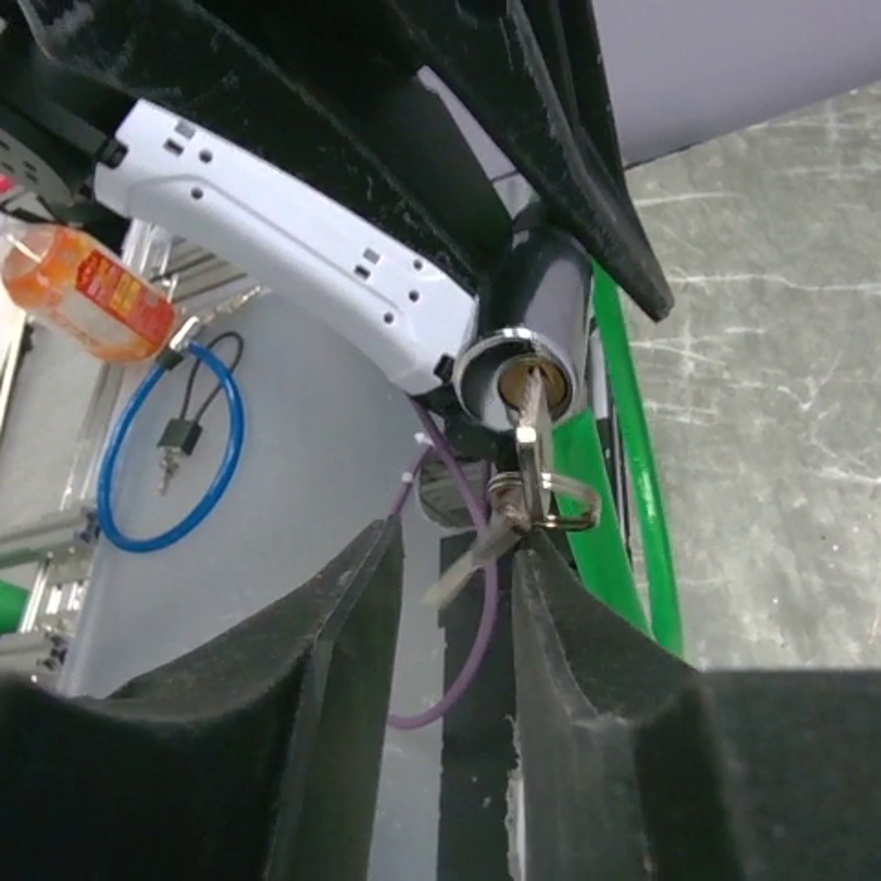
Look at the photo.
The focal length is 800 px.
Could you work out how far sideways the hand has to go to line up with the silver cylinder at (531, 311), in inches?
right 0.5 in
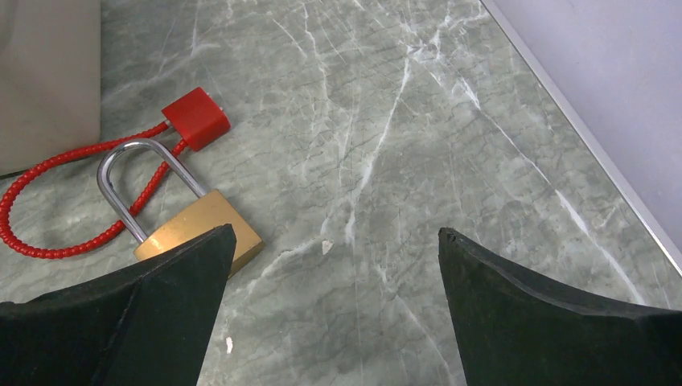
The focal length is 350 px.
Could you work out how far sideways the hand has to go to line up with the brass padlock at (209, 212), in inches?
left 2.9 in
